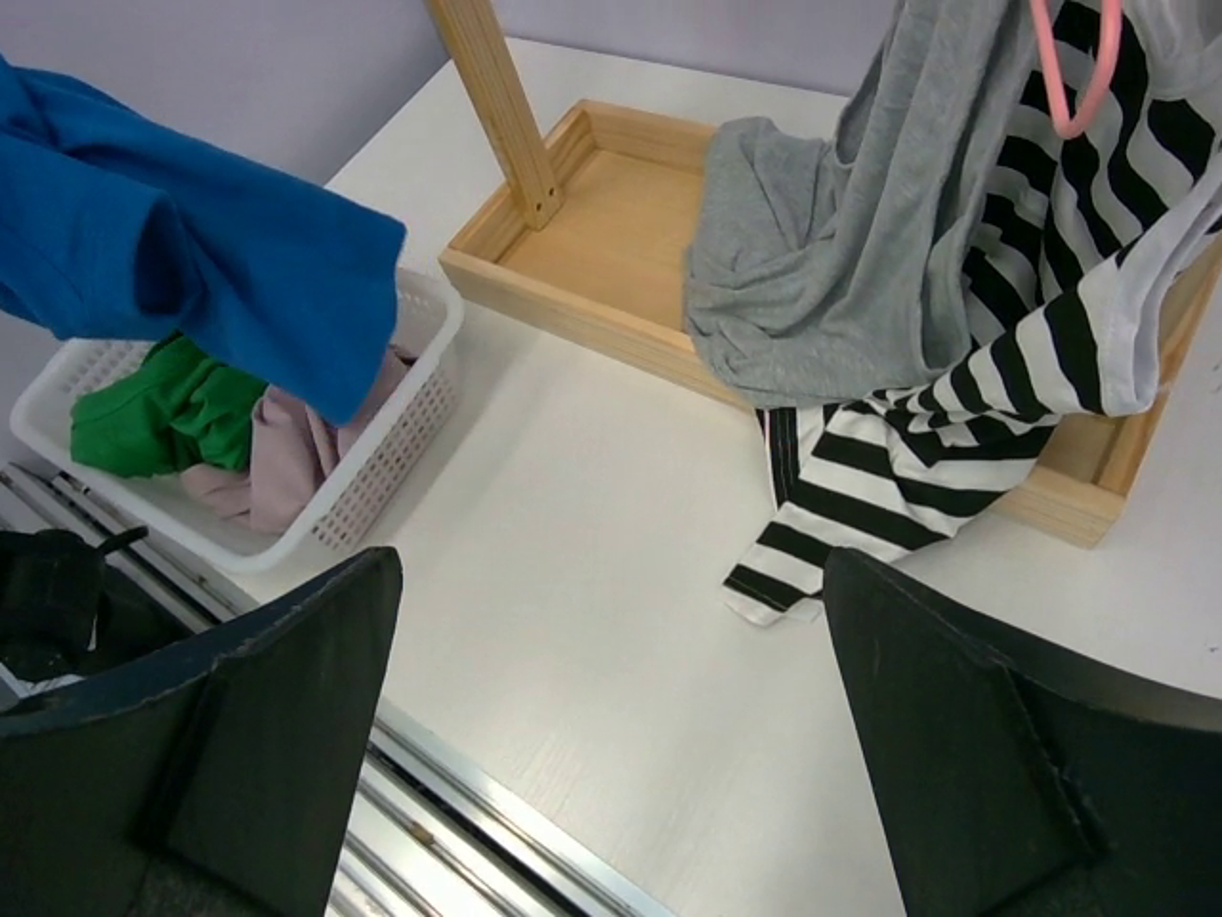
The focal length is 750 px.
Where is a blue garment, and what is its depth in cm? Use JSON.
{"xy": [142, 234], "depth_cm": 39.8}
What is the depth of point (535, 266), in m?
0.717
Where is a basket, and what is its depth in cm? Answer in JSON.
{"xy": [333, 524], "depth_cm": 54.4}
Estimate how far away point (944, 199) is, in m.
0.372
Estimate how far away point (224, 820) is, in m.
0.084
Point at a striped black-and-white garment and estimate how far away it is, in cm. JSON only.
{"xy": [1093, 220], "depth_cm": 35.0}
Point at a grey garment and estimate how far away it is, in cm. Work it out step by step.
Position in the image: (867, 277)
Edges: (803, 406), (886, 37)
Span in the image = √((886 − 803)² + (406 − 37)²) = 378 px
True span ≈ 22.5 cm
Depth = focal length × true span ÷ span in the image = 750 × 22.5 ÷ 378 = 44.6 cm
